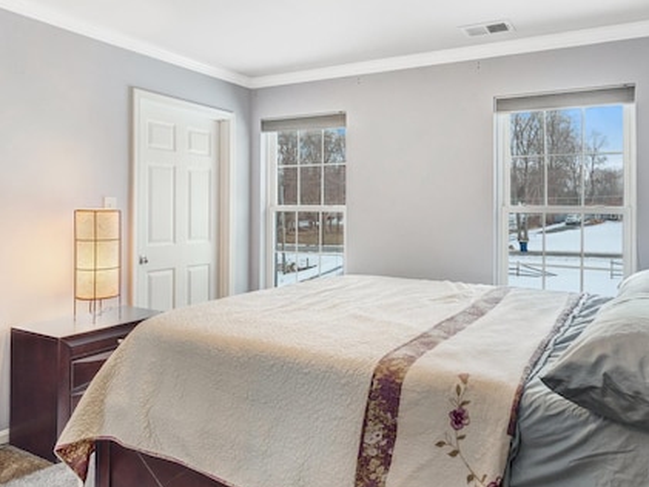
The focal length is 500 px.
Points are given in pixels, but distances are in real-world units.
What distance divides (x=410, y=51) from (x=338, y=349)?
2686mm

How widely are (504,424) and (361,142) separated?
3.07 metres

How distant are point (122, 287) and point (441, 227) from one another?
2289mm

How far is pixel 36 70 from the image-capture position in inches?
123

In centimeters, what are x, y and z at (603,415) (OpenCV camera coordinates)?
(64, 40, 109)

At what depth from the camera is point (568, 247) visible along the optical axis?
3264mm

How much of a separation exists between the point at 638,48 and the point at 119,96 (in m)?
3.37

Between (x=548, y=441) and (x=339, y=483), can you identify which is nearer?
(x=548, y=441)

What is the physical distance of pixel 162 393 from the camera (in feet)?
5.93

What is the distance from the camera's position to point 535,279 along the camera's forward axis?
3378 millimetres

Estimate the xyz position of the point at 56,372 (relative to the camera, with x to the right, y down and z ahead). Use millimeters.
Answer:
(-1363, 663, 2765)

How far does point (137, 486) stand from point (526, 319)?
1.59 metres

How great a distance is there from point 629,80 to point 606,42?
0.29 metres

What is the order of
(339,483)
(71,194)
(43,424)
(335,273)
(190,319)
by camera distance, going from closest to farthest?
(339,483) < (190,319) < (43,424) < (71,194) < (335,273)

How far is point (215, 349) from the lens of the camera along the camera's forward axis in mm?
1744

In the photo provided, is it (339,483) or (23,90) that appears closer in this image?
(339,483)

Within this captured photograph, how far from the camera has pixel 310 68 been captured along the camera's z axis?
162 inches

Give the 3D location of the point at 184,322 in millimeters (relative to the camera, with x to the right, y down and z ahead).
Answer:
(-511, 295, 1936)

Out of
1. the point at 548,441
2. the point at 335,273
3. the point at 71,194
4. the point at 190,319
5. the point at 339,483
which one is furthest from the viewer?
the point at 335,273

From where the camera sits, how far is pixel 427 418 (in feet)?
4.25

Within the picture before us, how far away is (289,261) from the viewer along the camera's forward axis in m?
4.60

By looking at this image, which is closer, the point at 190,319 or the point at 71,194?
the point at 190,319

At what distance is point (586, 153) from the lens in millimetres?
3165
